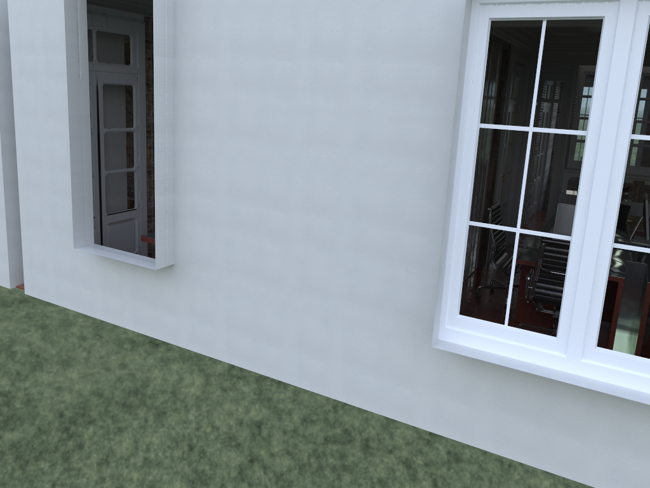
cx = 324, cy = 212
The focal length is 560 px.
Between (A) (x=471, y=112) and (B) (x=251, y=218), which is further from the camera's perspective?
(B) (x=251, y=218)

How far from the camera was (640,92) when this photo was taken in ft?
25.5

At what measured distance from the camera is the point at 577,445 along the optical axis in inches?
125

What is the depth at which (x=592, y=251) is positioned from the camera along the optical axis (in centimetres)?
287

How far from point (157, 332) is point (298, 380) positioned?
4.57 feet

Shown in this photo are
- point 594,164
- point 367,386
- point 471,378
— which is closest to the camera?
point 594,164

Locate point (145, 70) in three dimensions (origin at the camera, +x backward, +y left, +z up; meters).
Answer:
(-6.03, 1.93, 1.52)

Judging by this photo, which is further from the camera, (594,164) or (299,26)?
(299,26)

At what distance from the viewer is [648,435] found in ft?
9.83

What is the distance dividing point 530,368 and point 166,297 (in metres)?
2.88

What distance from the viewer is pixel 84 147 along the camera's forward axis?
4.72 meters

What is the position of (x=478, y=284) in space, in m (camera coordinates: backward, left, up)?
(-6.58, -1.80, -0.84)

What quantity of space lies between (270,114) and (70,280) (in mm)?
2724

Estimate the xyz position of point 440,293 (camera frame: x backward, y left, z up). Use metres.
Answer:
(-3.25, -0.67, -0.47)

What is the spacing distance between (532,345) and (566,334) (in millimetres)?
193

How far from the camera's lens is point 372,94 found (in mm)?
3460

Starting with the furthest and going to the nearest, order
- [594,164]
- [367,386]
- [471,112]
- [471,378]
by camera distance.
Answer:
[367,386]
[471,378]
[471,112]
[594,164]

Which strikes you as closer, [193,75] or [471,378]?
[471,378]

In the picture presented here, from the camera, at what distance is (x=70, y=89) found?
4519 millimetres

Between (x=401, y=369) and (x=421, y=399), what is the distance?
22 cm

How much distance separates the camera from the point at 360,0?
3406 millimetres

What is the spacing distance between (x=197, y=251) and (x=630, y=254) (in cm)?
404

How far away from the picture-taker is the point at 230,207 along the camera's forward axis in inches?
163
